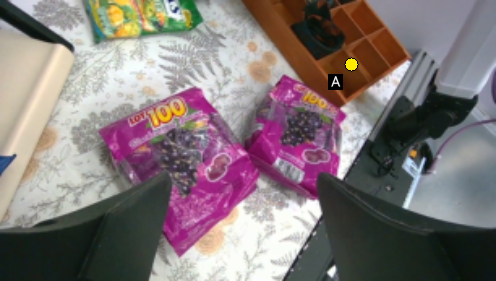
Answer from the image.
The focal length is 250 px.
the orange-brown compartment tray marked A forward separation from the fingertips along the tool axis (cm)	34.7
